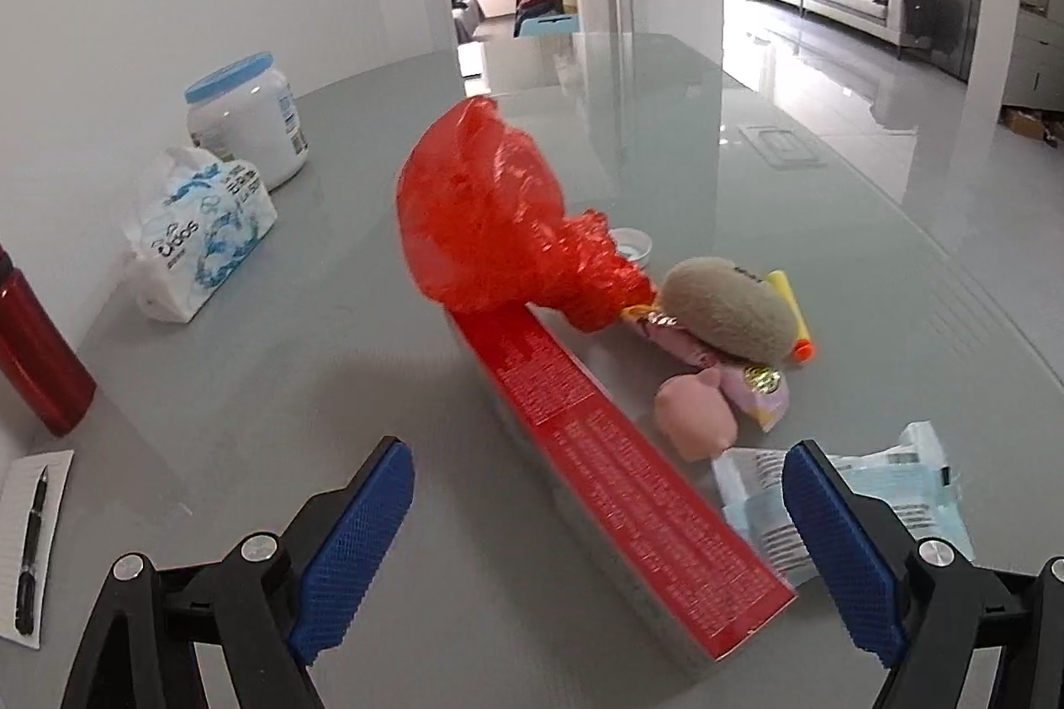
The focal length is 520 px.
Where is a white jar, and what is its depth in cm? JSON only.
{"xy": [241, 112], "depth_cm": 44.3}
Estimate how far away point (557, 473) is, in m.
0.18
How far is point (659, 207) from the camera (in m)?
0.41
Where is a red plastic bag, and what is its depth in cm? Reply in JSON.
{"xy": [489, 233], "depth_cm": 19.1}
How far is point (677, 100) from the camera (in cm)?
61.1
